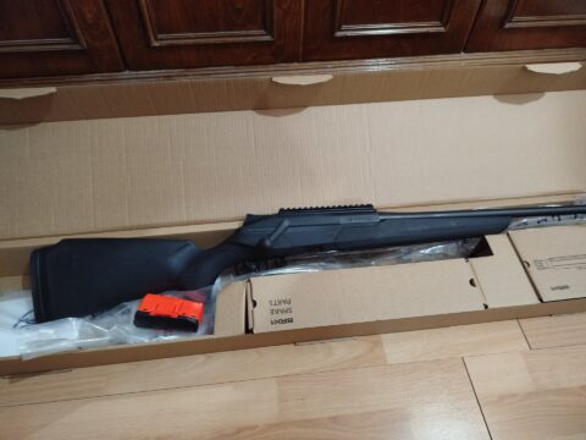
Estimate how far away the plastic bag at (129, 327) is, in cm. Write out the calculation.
Edge pixels: (20, 340), (215, 310)
True size ≈ 28.5 cm
Apparent size = sqrt((215 - 20)^2 + (340 - 310)^2) = 197 px
Focal length ≈ 410 px
Distance = focal length * true size / apparent size = 410 * 28.5 / 197 = 59.3 cm
